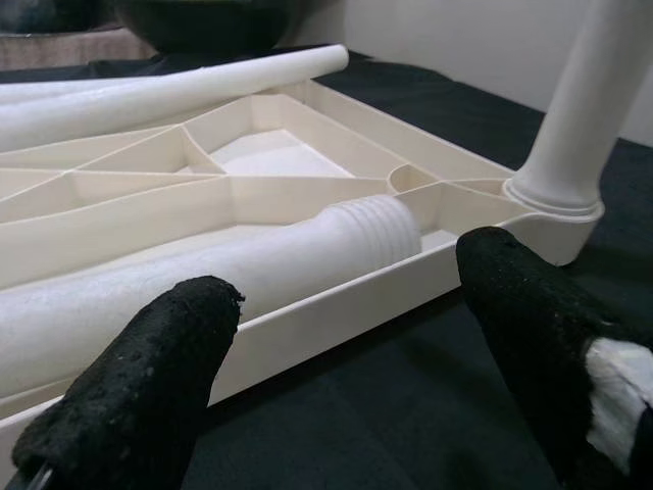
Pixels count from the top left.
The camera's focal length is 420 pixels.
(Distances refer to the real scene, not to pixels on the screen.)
The direct distance between the spot at pixel (x=387, y=322) and the spot at pixel (x=85, y=254) works out to 16.6 cm.
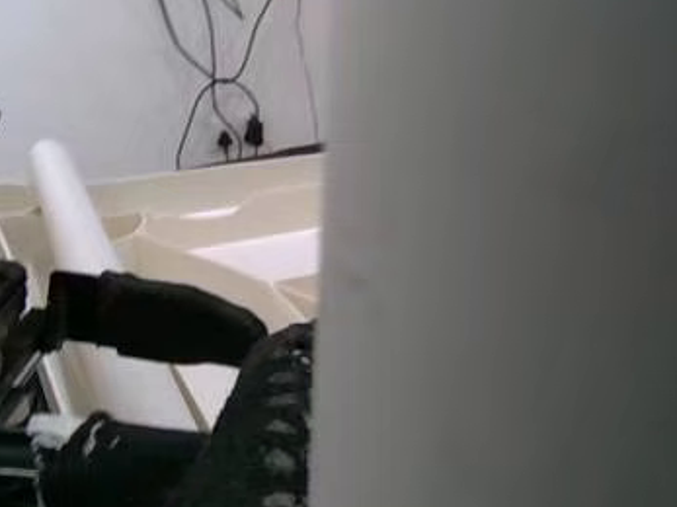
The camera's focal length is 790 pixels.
The direct distance between the spot at pixel (x=250, y=385) and the spot at pixel (x=49, y=297) works out to 18.1 cm.
